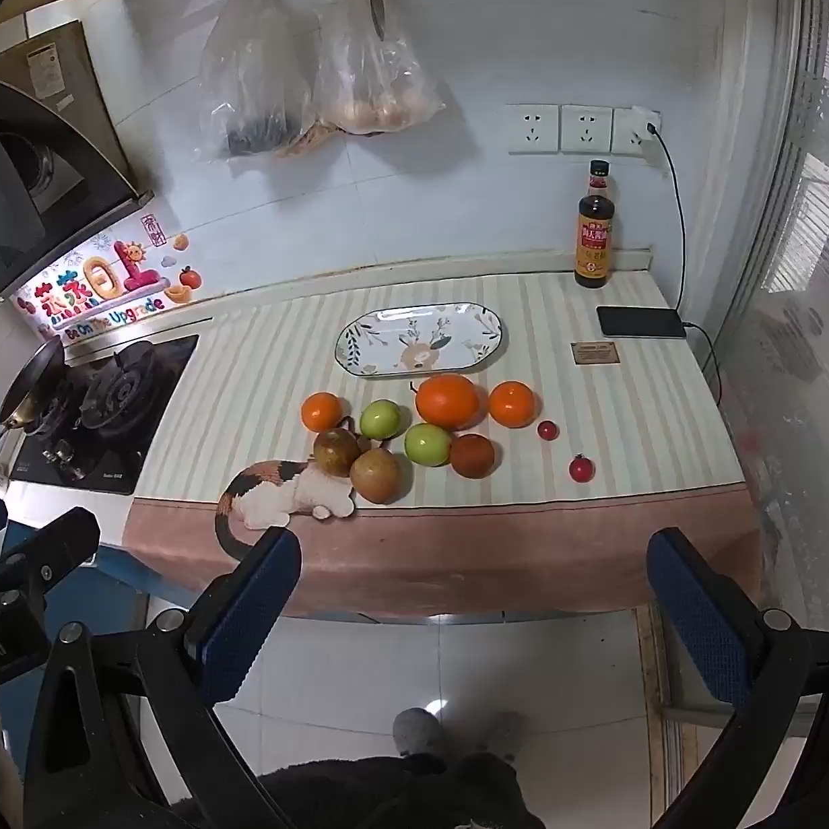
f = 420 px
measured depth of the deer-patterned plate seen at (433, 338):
68.0 centimetres
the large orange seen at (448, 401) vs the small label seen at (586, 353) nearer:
the large orange
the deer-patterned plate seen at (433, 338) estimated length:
27.7 centimetres
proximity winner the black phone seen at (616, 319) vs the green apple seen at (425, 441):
the green apple
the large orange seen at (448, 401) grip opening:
8.4 centimetres
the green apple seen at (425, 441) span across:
5.7 centimetres
